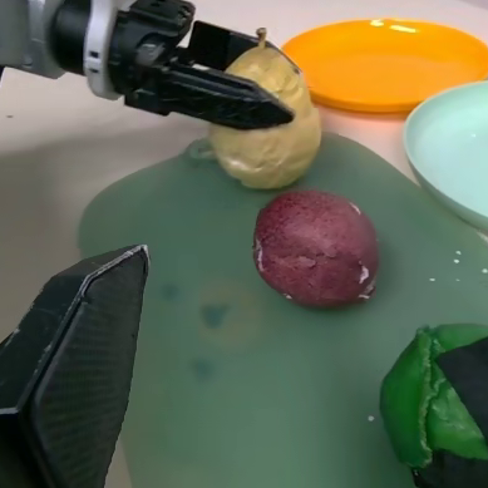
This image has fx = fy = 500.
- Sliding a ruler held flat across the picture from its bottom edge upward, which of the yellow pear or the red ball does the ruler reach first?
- the red ball
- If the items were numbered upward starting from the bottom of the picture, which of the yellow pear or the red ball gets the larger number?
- the yellow pear
